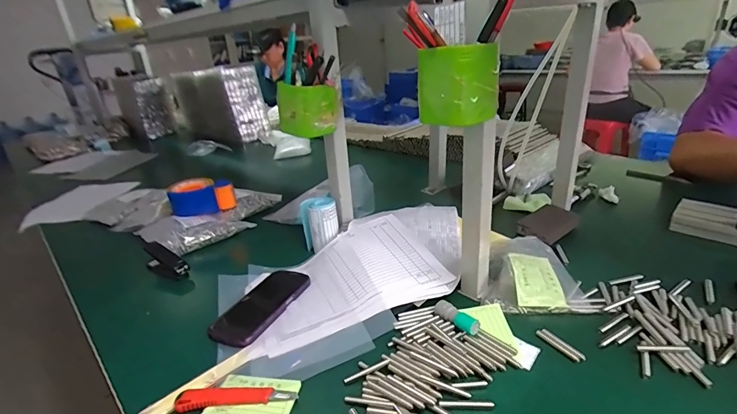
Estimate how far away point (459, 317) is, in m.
0.520
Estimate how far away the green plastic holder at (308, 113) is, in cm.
63.4
